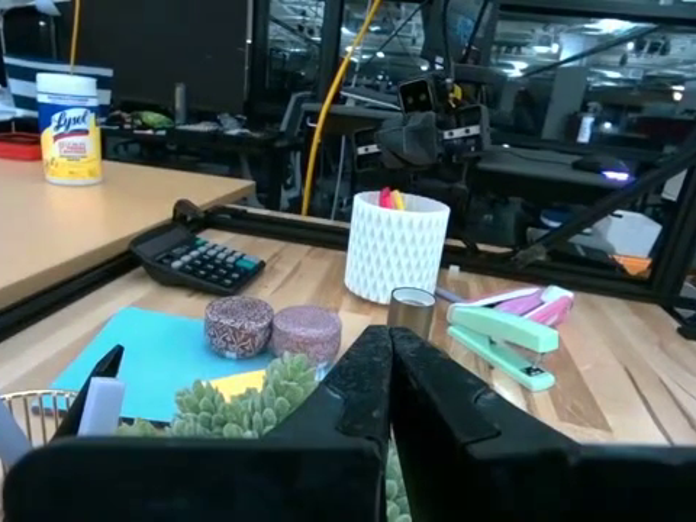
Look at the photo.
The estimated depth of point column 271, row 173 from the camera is 245cm.
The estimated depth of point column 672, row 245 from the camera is 68cm.
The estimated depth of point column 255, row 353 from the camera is 42cm.
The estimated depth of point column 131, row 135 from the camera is 219cm.
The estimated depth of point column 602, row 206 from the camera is 69cm.
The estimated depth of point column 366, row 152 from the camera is 63cm.
